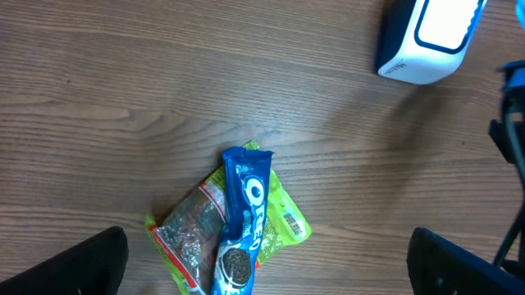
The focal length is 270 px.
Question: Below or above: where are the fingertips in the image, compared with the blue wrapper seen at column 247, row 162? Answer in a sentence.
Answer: The fingertips appear below the blue wrapper seen at column 247, row 162 in the image.

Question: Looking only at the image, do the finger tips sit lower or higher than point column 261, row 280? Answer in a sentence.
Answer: The finger tips are higher in the image.

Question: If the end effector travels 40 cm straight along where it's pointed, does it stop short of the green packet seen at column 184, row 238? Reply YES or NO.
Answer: NO

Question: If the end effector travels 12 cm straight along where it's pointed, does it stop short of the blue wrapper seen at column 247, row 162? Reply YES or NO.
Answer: YES

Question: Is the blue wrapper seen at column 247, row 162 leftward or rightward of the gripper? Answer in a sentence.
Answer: Relative to my fingers, the blue wrapper seen at column 247, row 162 is on my left.

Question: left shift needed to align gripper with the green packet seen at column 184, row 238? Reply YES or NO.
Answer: YES

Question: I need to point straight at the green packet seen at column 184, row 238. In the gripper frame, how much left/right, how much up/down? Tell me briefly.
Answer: Go 8.7 cm to the left and 14.6 cm down.

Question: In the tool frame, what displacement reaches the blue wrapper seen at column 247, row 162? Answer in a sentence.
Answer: Move the gripper 1.8 cm to the left, 6.8 cm down and 18.1 cm forward.

